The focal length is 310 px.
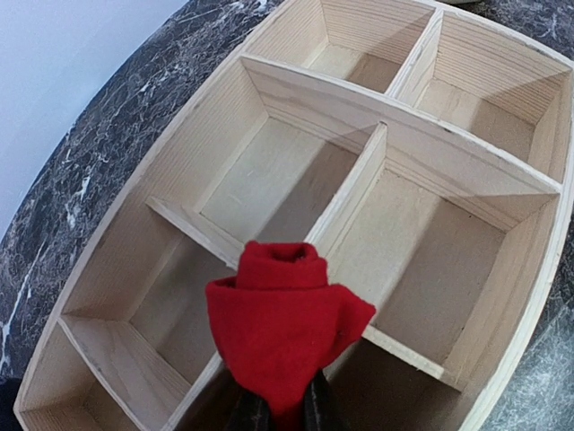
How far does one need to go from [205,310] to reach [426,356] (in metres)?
0.11

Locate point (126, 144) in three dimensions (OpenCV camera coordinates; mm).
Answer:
(-116, -55, 211)

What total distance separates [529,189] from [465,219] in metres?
0.04

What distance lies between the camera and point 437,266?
0.13m

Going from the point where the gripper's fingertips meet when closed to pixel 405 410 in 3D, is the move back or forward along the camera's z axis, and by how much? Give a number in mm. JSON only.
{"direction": "forward", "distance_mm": 18}

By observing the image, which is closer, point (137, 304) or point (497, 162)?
point (497, 162)

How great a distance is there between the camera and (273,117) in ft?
0.57

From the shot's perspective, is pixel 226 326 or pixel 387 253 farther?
pixel 387 253

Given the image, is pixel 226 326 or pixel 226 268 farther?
pixel 226 268

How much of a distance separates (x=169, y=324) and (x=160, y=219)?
0.06 meters

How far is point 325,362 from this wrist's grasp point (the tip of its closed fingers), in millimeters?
17

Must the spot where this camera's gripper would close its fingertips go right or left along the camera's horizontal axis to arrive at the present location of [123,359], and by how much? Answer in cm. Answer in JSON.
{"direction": "left", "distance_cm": 7.3}

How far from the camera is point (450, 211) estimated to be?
0.13 metres

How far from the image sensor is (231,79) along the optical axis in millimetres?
136

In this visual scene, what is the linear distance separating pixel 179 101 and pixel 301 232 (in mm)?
140

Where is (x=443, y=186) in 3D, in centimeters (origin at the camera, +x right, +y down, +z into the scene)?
(7.5, -1.4, 12.7)

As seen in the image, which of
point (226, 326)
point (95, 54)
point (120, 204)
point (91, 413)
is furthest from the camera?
point (95, 54)

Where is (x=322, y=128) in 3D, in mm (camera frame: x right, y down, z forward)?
(22, -45, 152)

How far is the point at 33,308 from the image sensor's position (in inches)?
7.36

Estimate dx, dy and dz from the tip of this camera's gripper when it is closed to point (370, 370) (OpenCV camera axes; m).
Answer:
(0.038, 0.015, 0.029)

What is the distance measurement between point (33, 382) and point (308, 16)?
255 mm

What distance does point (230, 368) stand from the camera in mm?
76

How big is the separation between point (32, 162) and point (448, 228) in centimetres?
37.5

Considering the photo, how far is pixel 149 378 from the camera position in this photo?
11.8 centimetres

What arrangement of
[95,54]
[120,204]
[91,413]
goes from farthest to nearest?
[95,54]
[91,413]
[120,204]

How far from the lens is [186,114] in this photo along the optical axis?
0.13 metres

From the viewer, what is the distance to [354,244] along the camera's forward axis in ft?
0.46
